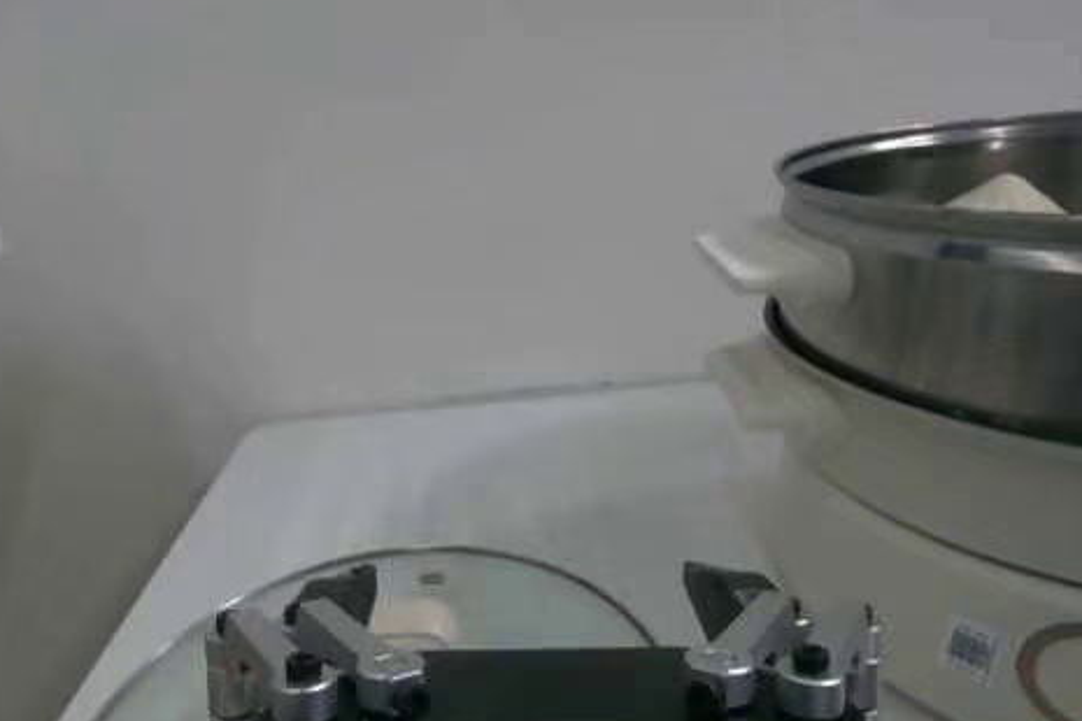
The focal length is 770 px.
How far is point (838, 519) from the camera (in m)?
0.333
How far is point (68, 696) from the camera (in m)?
0.818
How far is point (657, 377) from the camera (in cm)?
68.2
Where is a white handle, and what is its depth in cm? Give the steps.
Position in the image: (778, 261)
Opposite edges: (700, 254), (849, 261)
Size in the image = sqrt((849 - 700)^2 + (261 - 254)^2) = 149 px
Actual size ≈ 6.4 cm
Distance = focal length * actual size / size in the image = 770 * 6.4 / 149 = 33.1 cm
